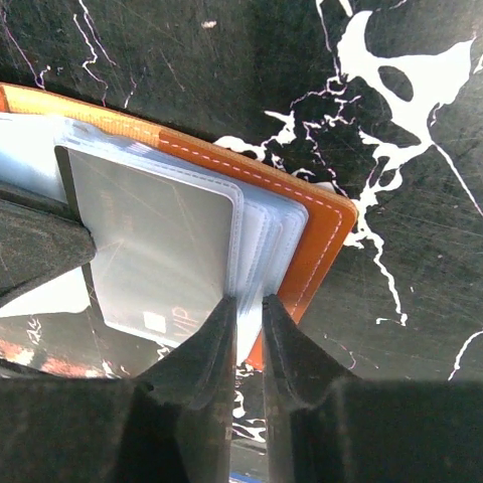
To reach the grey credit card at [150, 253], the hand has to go left.
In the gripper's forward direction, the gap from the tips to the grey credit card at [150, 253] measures 12 millimetres.
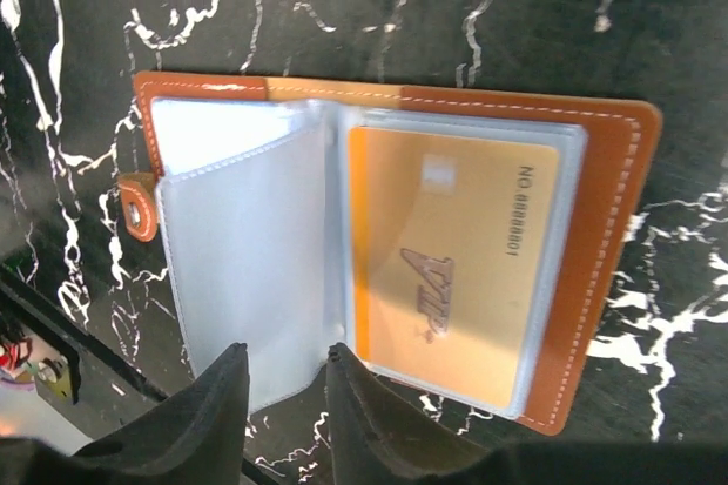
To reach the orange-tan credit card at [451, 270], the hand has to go right.
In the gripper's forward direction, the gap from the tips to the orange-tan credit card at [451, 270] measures 15 millimetres.
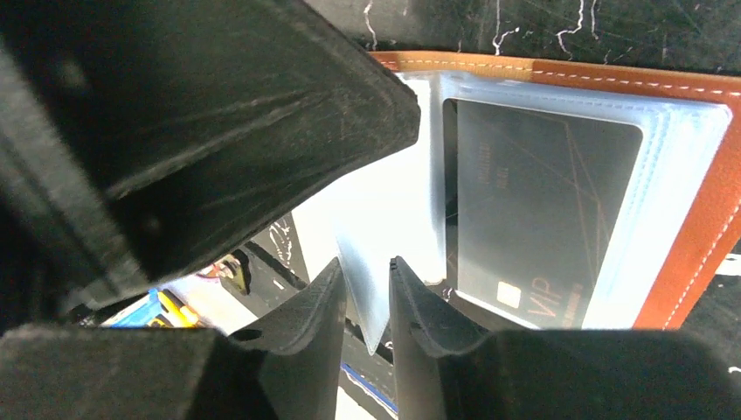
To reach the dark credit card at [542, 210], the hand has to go right.
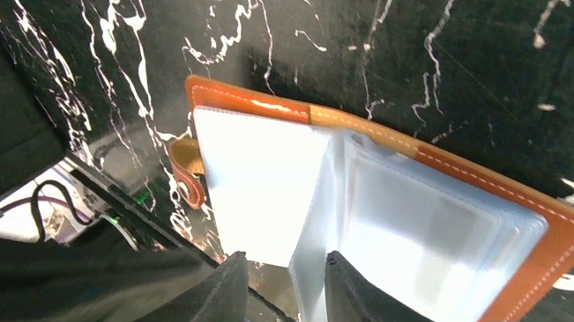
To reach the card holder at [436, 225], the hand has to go right.
